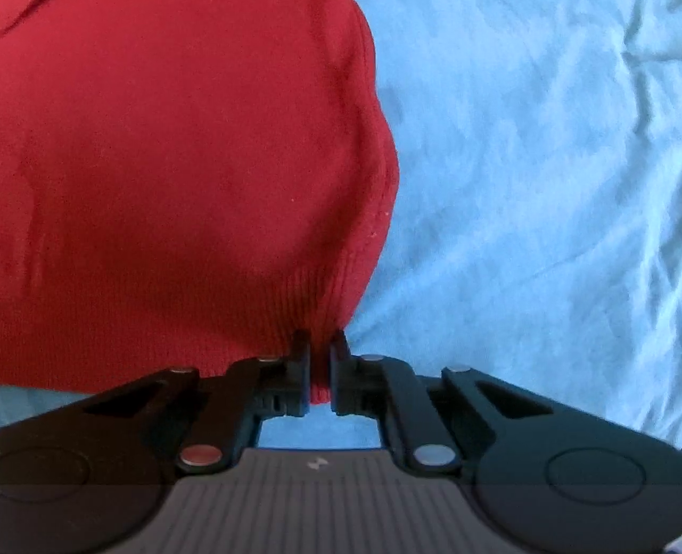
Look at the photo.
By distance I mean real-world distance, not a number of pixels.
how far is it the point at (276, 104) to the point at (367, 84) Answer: Close to 1.5 in.
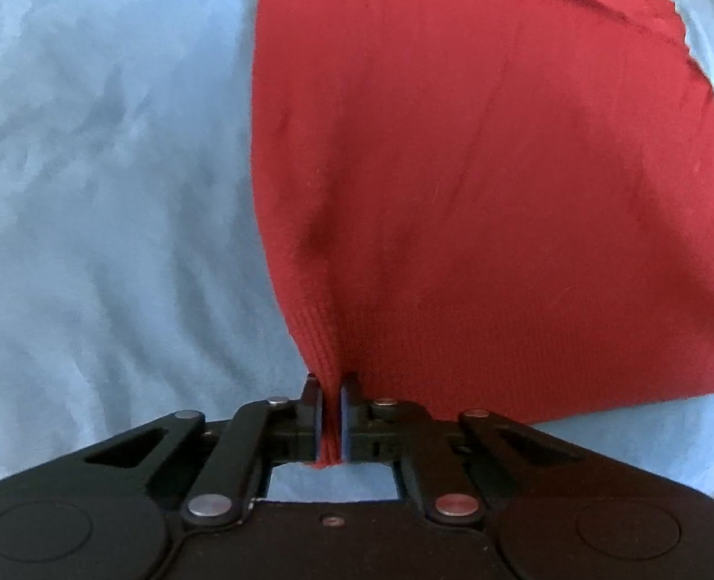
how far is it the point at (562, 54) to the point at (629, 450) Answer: Close to 10.2 in.
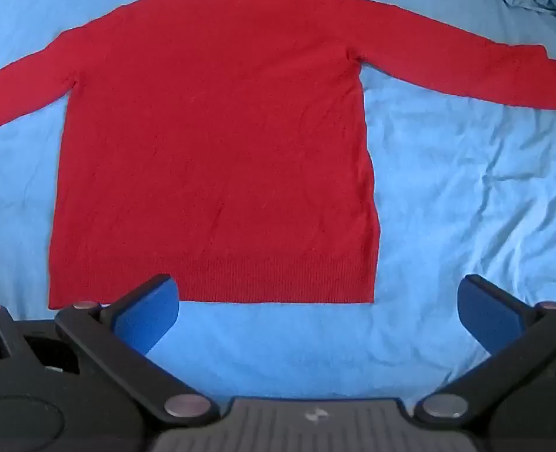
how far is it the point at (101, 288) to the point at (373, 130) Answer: Close to 17.1 in.
